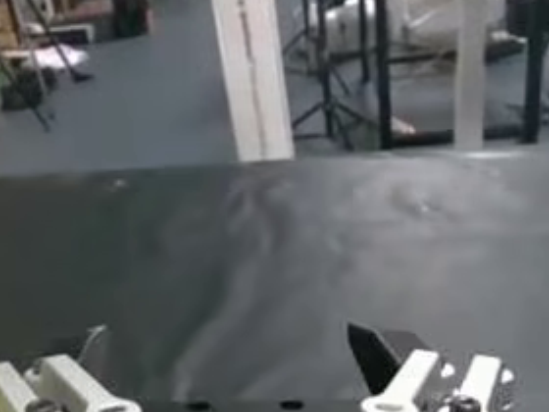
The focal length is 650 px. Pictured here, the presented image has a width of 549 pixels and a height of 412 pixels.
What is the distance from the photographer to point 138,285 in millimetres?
471

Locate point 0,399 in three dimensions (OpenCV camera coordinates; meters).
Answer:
(-0.072, 0.051, 0.164)

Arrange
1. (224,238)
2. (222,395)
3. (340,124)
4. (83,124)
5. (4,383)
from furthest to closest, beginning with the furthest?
(83,124) > (340,124) > (224,238) > (222,395) > (4,383)

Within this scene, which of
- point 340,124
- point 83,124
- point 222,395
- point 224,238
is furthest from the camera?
point 83,124

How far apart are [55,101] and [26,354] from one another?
3.584 meters

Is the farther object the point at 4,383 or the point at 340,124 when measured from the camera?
the point at 340,124

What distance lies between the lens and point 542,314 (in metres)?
0.403

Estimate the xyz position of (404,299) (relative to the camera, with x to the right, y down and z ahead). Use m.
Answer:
(0.082, 0.060, 0.429)

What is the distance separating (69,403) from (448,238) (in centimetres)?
36.7

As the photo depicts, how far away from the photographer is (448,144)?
96.61 inches

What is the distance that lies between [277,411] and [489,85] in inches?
123.38

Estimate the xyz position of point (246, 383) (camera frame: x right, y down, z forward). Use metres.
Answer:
(-0.018, 0.102, 0.375)

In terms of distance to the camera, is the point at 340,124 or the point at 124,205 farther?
the point at 340,124

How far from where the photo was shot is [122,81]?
12.749ft

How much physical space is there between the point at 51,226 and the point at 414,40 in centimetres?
316.4

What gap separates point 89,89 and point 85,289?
3.602 m

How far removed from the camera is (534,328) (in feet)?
1.291

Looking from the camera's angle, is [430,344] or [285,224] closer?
[430,344]

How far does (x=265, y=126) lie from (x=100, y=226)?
0.768 m

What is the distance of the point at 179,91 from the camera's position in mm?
3589

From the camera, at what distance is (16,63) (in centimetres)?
409.3

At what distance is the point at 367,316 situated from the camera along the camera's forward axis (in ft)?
1.368

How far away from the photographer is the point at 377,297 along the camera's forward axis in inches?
17.00
